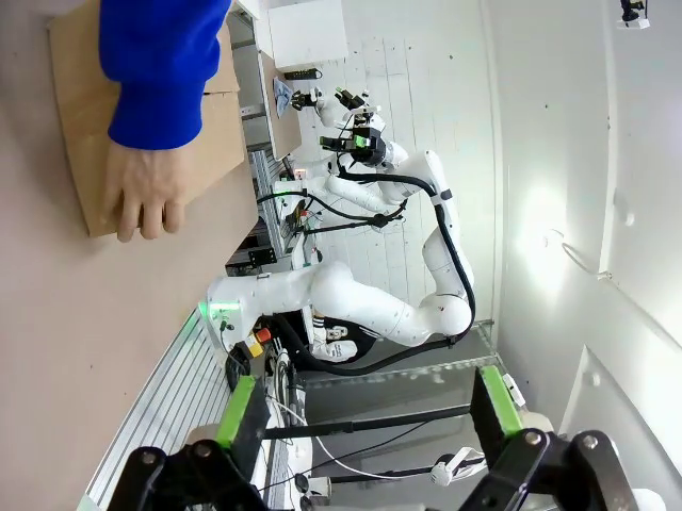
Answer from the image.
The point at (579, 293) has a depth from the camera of two hundred twenty-seven centimetres.
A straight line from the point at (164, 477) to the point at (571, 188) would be two hundred sixty-seven centimetres long.
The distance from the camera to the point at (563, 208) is two hundred thirty-five centimetres.
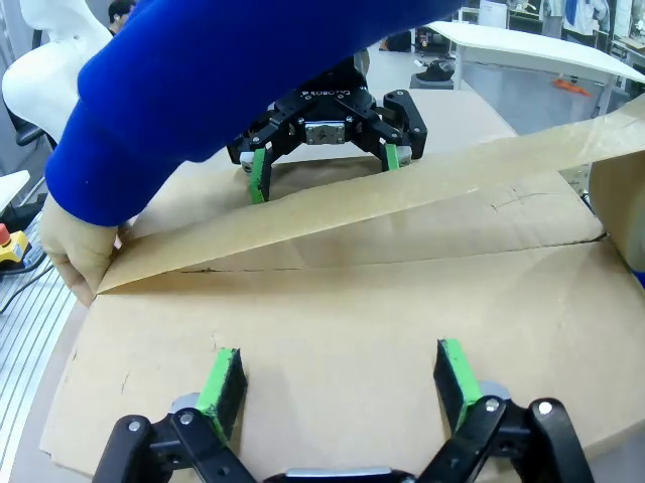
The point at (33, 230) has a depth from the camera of seventy-one centimetres.
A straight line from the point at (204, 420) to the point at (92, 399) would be nine centimetres long.
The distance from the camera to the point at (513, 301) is sixteen centimetres.
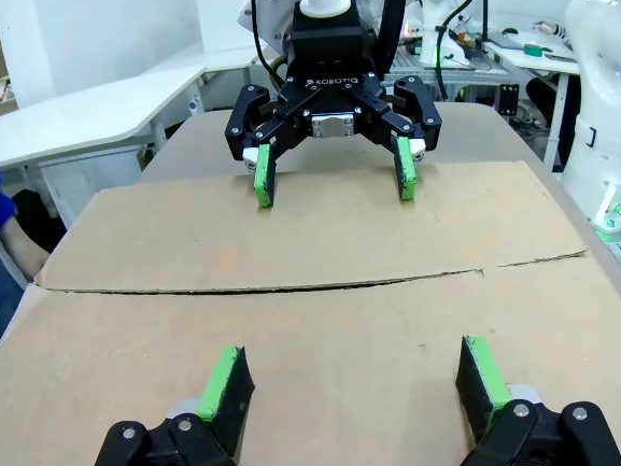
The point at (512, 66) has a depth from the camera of one hundred forty-six centimetres.
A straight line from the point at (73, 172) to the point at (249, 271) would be one hundred seventy centimetres long.
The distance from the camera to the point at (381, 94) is twenty-eight centimetres.
